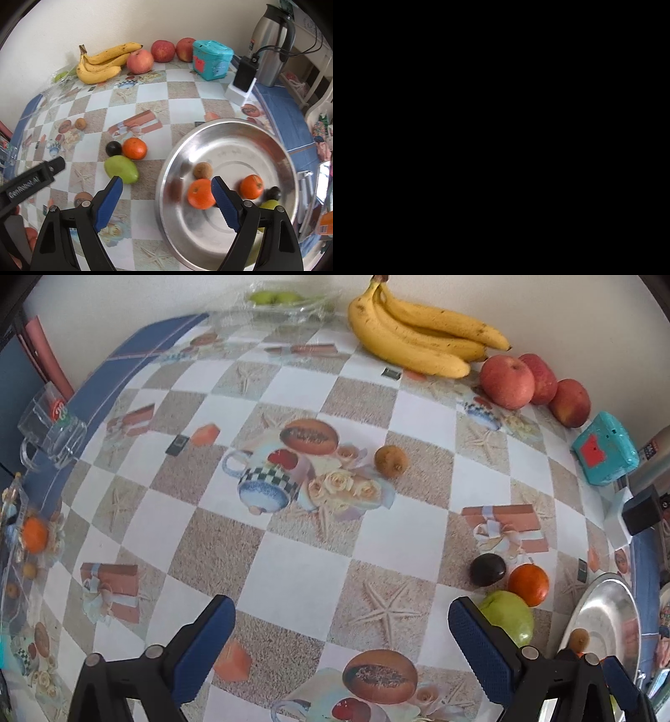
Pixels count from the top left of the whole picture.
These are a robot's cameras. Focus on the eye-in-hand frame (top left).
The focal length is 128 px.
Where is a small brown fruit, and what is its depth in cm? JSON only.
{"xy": [202, 170], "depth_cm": 16.1}
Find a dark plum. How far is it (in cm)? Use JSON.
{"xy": [113, 147], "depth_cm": 18.5}
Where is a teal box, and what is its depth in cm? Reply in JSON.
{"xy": [211, 59], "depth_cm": 21.6}
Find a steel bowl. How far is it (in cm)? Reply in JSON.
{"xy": [229, 129], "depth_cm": 18.4}
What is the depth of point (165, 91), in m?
0.26
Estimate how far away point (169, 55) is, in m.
0.30
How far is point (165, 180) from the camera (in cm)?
15.1
